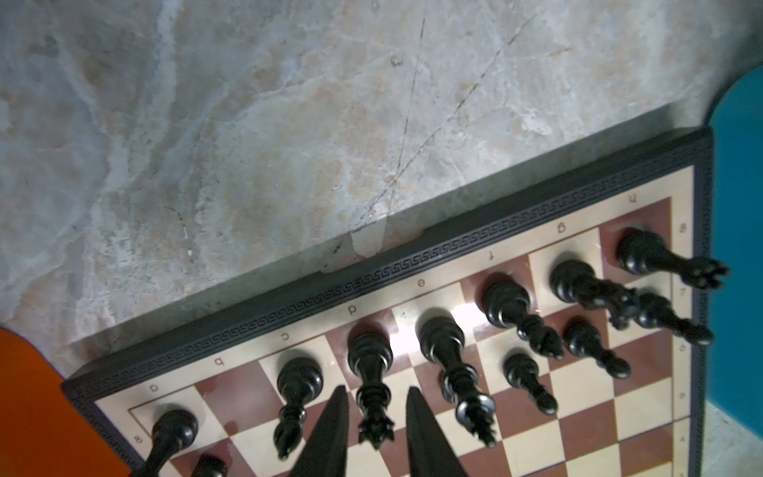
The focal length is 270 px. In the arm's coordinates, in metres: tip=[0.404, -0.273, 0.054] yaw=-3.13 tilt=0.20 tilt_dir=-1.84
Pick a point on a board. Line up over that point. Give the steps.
Board: at (624, 428)
Where the gripper would land: (374, 401)
Error right in the image ≈ 0.140 m
Error up in the image ≈ -0.057 m
Image right, in the arm's axes = (cos(yaw), sin(yaw)) = (cos(-3.13), sin(-3.13)) = (-1.000, -0.012)
Image up, in the arm's axes = (-sin(yaw), cos(yaw)) = (0.012, -1.000)
Move = error right * image right + error up * image up = 0.140 * (-1.000, -0.012) + (-0.057) * (0.012, -1.000) = (-0.141, 0.055) m
Goal = tip + move = (0.404, -0.273) + (-0.141, 0.055) = (0.263, -0.218) m
Distance to move = sqrt((-0.141)^2 + 0.055^2) = 0.151 m
Already lined up (within 0.02 m)? 0.151 >= 0.02, so no
